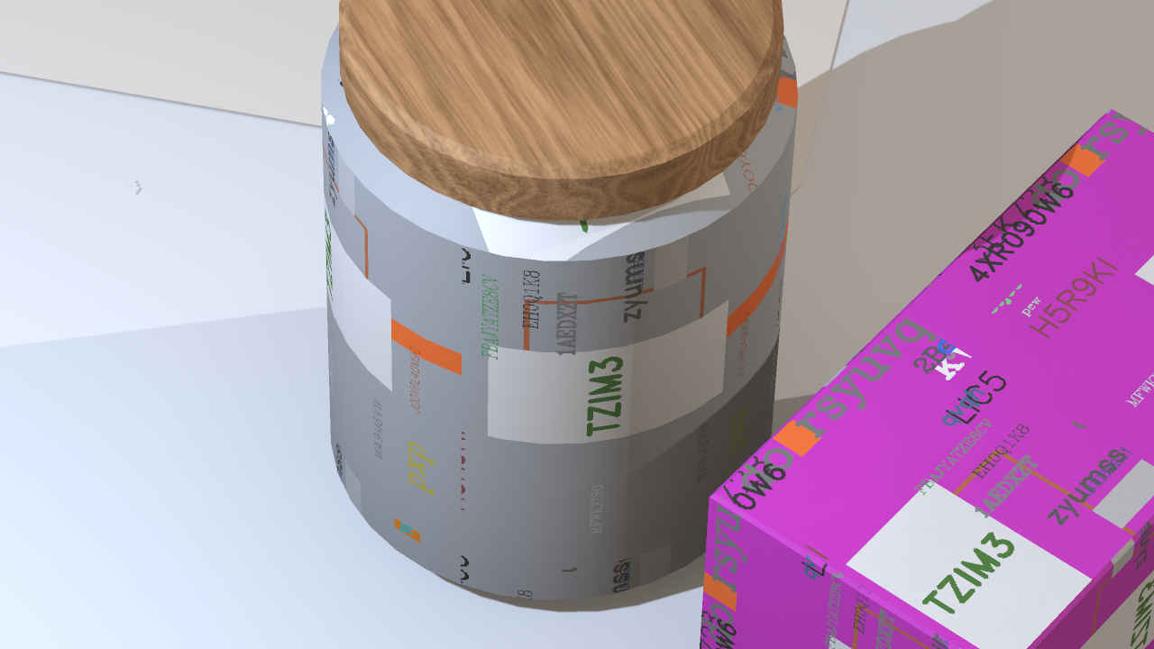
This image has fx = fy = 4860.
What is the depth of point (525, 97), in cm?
88.1
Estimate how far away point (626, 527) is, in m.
0.944
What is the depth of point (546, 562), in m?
0.948
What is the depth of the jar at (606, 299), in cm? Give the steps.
Physical size ≈ 8.8 cm
Edges: (327, 299), (782, 299)
Apparent size = 782 − 327 = 455 px
Depth = focal length × physical size ÷ apparent size = 4860 × 8.8 ÷ 455 = 94.0 cm
